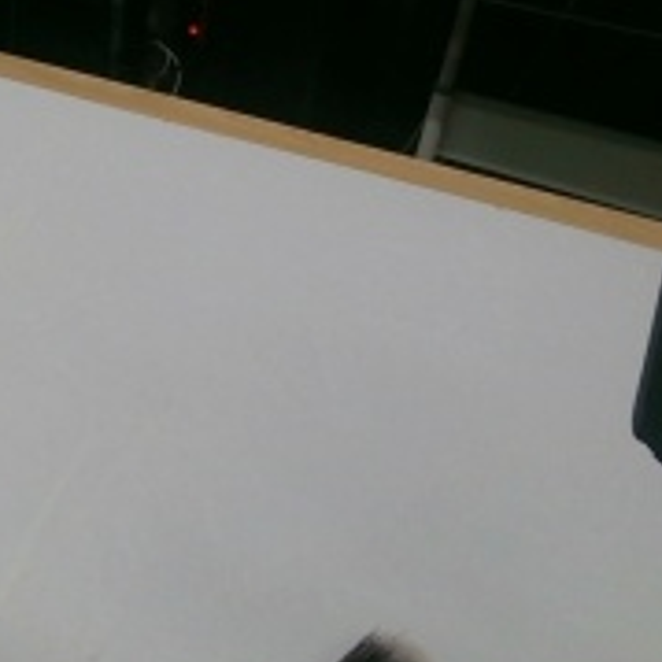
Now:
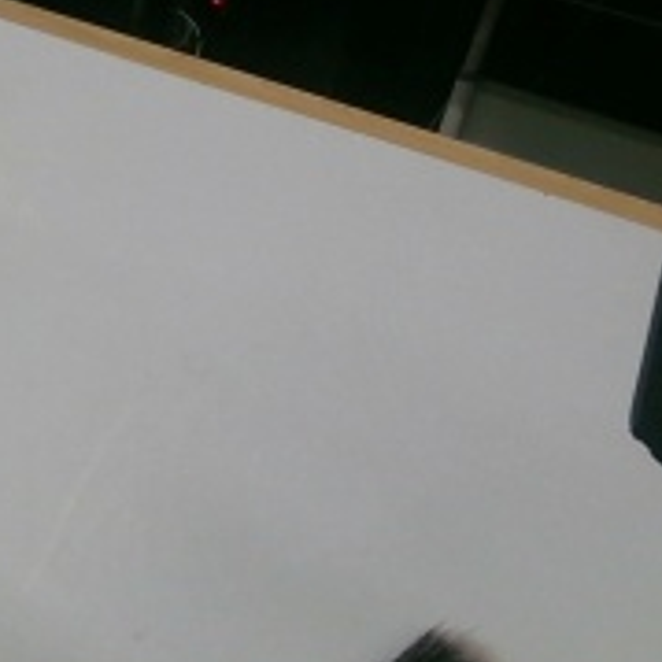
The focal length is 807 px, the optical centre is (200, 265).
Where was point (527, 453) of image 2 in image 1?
[472, 460]
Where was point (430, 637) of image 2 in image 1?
[366, 642]
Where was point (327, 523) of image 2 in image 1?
[277, 539]
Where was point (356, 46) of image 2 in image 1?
[332, 68]
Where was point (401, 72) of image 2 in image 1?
[378, 90]
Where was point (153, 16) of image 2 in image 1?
[131, 50]
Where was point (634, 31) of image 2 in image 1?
[602, 37]
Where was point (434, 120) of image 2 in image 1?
[411, 138]
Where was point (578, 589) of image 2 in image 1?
[518, 588]
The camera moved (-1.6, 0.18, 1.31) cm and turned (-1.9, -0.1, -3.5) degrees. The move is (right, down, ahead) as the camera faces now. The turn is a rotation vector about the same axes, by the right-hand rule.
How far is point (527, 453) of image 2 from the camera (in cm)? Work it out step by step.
Match in image 1: (472, 460)
Lens distortion: small
With the camera's turn undone = (472, 460) rotated by (1.9, 0.1, 3.5) degrees = (460, 448)
Disparity in x = 460 - 527 = -67 px
Pixels from centre = 460 - 200 = 260 px
Depth = (focal length × move right - pixels from centre × move ahead) / disparity = (807 × (-1.6) - 260 × 1.31) / (-67) = (-1291.2 - 340.6) / (-67) = -1631.8 / (-67) = 24.4 cm
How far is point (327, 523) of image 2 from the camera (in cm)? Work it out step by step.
Match in image 1: (277, 539)
Lens distortion: small
With the camera's turn undone = (277, 539) rotated by (1.9, 0.1, 3.5) degrees = (262, 514)
Disparity in x = 262 - 327 = -65 px
Pixels from centre = 262 - 200 = 62 px
Depth = (focal length × move right - pixels from centre × move ahead) / disparity = (807 × (-1.6) - 62 × 1.31) / (-65) = (-1291.2 - 81.22) / (-65) = -1372.42 / (-65) = 21.1 cm
